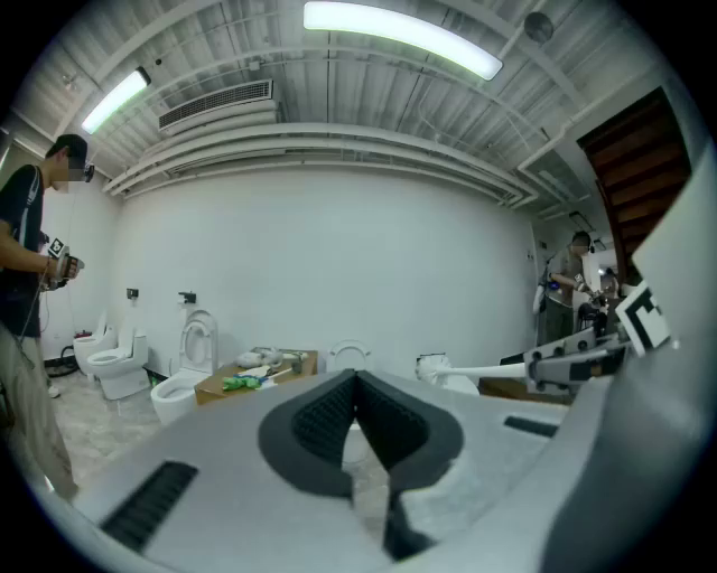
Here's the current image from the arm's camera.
1. Point (315, 172) is how far from the camera?
1. 1.58 m
2. 0.88 m
1
2. I want to know how far point (229, 359) is from the camera.
1. 1.32 m
2. 2.58 m
3. 5.05 m
1
3. Give the depth of point (469, 387) relative to the camera.
1. 1.04 m
2. 0.30 m
3. 0.56 m
1
4. Please report the distance between the lens and point (499, 343).
1. 1.72 m
2. 3.07 m
1
